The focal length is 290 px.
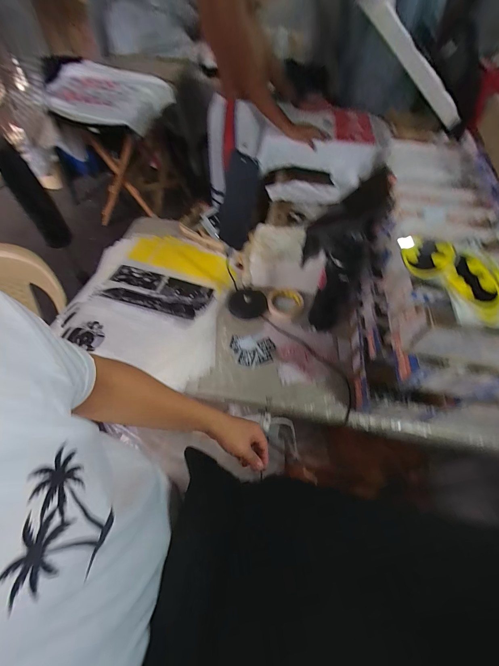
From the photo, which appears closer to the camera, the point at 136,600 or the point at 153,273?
the point at 136,600

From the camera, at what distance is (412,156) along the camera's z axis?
722 millimetres

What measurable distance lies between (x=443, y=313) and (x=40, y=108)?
234.3 centimetres

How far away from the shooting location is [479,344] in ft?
1.316

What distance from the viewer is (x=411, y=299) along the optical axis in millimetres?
437

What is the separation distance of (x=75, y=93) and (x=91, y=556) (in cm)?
241.9

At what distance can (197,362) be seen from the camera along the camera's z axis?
70.2 centimetres

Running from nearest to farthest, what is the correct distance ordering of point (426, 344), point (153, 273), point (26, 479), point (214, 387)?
point (26, 479), point (426, 344), point (214, 387), point (153, 273)

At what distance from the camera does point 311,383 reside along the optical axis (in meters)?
0.686

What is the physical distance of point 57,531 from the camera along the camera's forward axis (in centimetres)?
18.3

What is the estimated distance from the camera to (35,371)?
204 mm

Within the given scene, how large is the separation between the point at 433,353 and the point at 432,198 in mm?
372

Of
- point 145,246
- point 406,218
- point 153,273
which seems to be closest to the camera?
point 406,218

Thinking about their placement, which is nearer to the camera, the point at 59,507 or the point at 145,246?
the point at 59,507

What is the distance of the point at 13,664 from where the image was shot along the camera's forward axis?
16.0cm

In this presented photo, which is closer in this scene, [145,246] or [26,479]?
[26,479]

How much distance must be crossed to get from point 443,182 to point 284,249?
37.3cm

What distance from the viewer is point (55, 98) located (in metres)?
1.459

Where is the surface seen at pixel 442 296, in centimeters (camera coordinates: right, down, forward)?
(28.1, -5.3, 42.0)

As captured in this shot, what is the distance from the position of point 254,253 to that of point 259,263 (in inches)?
1.17

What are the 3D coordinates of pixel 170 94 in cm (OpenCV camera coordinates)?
(-50.7, -153.3, 185.0)

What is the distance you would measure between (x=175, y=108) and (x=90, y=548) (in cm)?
244.4

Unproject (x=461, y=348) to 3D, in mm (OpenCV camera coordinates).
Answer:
(304, 23, 413)
